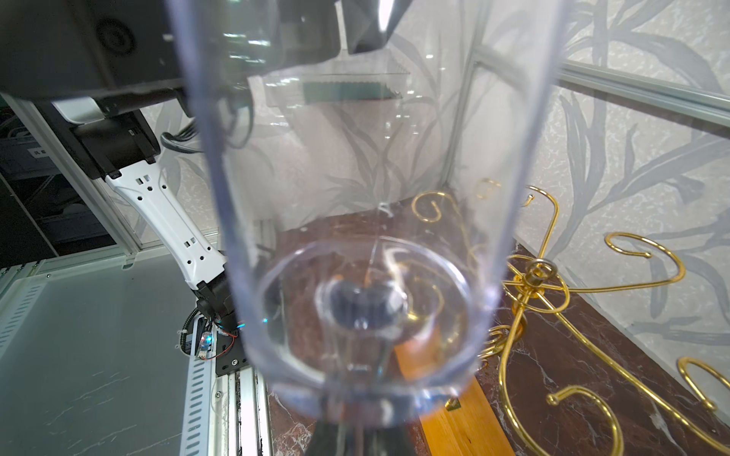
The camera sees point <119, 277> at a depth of 62.8 cm.
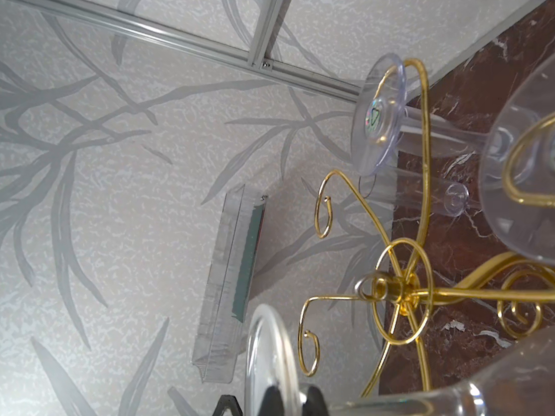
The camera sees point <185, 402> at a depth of 71.2 cm.
